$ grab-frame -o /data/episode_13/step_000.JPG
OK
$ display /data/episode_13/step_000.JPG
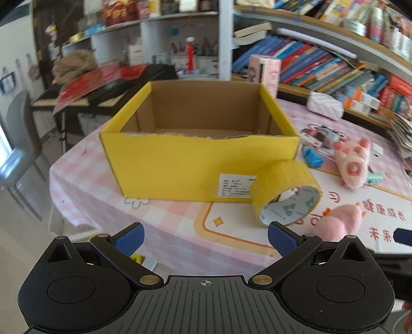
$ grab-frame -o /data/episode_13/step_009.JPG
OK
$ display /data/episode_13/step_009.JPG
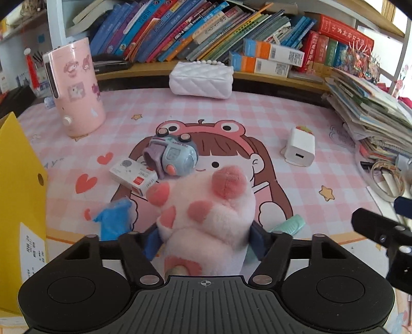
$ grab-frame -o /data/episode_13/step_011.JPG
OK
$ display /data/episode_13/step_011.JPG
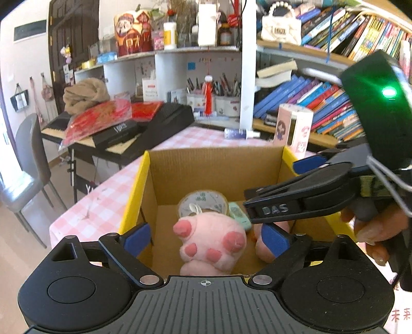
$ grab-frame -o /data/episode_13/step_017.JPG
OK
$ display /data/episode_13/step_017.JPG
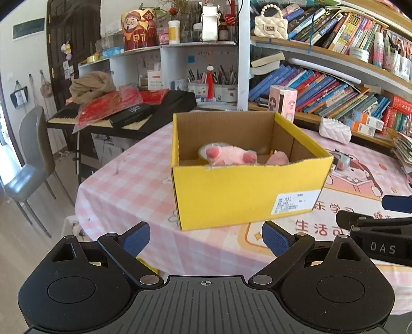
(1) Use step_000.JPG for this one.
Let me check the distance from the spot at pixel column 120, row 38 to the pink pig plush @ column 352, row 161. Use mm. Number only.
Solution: 1346
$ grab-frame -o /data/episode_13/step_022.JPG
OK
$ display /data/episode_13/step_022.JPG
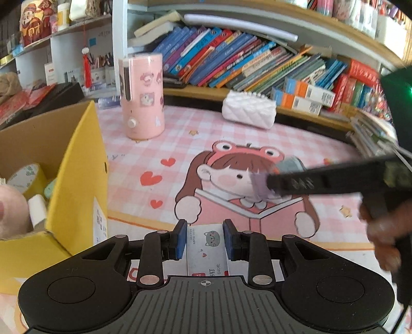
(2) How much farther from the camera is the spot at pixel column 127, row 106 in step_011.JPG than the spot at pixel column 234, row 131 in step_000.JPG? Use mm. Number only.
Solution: 307
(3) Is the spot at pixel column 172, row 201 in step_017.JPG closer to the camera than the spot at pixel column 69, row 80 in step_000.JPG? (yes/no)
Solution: Yes.
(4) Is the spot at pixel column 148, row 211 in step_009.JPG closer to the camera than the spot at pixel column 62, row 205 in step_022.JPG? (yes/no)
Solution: No.
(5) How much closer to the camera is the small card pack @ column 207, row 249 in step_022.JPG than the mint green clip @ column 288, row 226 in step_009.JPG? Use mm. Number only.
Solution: 43
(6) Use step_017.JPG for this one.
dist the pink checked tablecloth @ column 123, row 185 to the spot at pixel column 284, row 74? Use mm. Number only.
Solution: 701
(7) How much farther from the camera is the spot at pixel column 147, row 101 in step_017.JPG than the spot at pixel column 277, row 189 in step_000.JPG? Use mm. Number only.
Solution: 528
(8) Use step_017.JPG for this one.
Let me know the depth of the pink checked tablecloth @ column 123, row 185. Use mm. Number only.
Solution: 378
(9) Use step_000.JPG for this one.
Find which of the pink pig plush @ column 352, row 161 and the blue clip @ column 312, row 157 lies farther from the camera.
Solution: blue clip
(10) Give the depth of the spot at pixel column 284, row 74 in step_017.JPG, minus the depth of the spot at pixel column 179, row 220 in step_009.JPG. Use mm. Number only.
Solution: 532
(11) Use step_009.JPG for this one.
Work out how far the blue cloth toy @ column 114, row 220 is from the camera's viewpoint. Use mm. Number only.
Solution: 159
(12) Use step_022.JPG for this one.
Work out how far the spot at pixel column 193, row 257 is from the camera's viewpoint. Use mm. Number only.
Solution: 119
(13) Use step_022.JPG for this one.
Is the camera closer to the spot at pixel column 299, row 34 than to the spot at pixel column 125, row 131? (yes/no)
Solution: No.
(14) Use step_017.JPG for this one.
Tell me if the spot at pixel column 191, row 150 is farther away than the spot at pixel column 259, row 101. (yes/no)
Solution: No.
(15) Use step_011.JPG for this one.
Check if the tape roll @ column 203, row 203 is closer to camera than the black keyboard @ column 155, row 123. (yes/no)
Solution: Yes.
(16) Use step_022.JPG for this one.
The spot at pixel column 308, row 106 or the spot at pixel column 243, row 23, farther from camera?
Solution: spot at pixel column 308, row 106
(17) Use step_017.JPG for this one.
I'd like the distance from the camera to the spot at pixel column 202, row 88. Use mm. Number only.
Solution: 890
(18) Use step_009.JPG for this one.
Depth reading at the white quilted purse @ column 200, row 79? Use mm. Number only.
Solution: 322
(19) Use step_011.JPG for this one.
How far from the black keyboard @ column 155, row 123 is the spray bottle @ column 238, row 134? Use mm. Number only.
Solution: 281
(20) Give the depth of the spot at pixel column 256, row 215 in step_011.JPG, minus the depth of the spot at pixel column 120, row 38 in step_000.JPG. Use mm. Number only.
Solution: -764
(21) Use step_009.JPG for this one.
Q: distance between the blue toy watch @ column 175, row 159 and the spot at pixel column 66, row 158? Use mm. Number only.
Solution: 190
